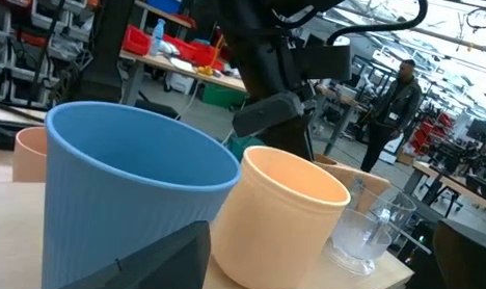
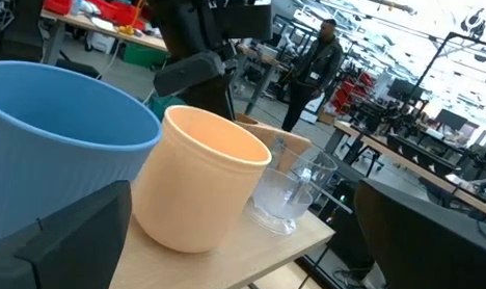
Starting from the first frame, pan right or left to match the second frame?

right

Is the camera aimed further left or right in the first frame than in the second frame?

left

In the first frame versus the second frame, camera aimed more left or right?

left

